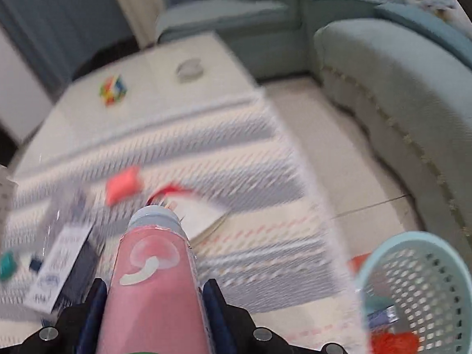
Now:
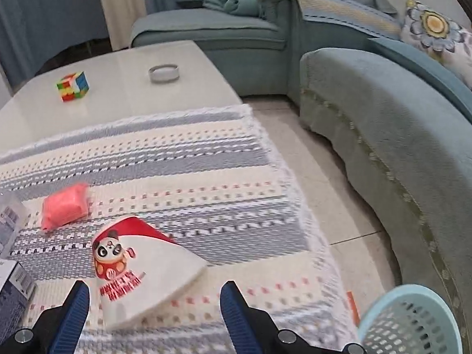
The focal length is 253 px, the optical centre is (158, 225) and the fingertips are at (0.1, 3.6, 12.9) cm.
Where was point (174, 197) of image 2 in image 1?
[205, 168]
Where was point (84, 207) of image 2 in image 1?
[138, 183]
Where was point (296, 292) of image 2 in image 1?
[298, 228]
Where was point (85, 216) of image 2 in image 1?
[139, 189]
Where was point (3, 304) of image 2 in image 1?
[83, 257]
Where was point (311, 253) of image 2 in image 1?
[310, 199]
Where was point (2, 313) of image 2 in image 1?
[82, 264]
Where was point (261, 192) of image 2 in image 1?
[271, 157]
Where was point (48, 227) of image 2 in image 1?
[111, 200]
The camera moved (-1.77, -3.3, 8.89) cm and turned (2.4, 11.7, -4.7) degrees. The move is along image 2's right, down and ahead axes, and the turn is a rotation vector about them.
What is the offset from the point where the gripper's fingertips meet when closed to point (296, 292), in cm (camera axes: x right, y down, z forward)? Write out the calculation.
Same point in image 1: (298, 228)
Lens distortion: large, but it mostly cancels out here
Without the rotation = (298, 228) rotated by (-2.4, -11.7, 4.7) degrees = (236, 246)
Disparity in x = 236 - 296 = -60 px
Pixels from centre = 236 - 158 = 78 px
Depth = (focal length * move right - pixels from centre * move ahead) / disparity = (253 * (-1.77) - 78 * 8.89) / (-60) = (-447.81 - 693.42) / (-60) = -1141.23 / (-60) = 19.0 cm
Right of the camera ~ 12.1 cm
Down from the camera ~ 5.8 cm
From the fingertips = (right, down, depth) - fingertips = (12.1, 5.8, 19.0) - (0.1, 3.6, 12.9) = (12.0, 2.2, 6.1) cm
Would closing now pinch that exact spot? no
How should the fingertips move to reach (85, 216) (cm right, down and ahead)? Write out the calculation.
Same point in image 1: (139, 189)
Lens distortion: small
Without the rotation = (139, 189) rotated by (-2.4, -11.7, 4.7) degrees = (89, 195)
Disparity in y = 195 - 216 = -21 px
Pixels from centre = 195 - 225 = -30 px
Depth = (focal length * move down - pixels from centre * move ahead) / disparity = (253 * (-3.3) - (-30) * 8.89) / (-21) = (-834.9 - (-266.7)) / (-21) = -568.2 / (-21) = 27.1 cm
Right of the camera ~ -8.0 cm
Down from the camera ~ -1.0 cm
From the fingertips = (right, down, depth) - fingertips = (-8.0, -1.0, 27.1) - (0.1, 3.6, 12.9) = (-8.1, -4.6, 14.2) cm
Would closing now pinch that exact spot? no
